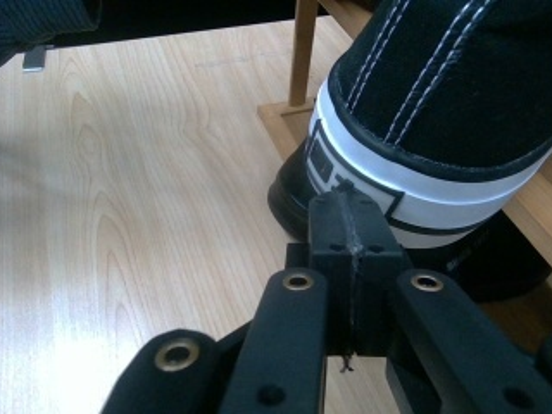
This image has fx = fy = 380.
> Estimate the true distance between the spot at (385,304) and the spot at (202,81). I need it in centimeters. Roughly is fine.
45
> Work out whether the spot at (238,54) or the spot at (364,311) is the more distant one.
spot at (238,54)
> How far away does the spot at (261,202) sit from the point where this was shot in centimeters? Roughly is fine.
37
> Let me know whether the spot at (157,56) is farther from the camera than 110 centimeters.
No.
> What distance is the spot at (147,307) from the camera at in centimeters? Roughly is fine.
30
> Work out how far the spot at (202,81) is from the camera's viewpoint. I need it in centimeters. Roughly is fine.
47
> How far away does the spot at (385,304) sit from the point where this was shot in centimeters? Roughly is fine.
8
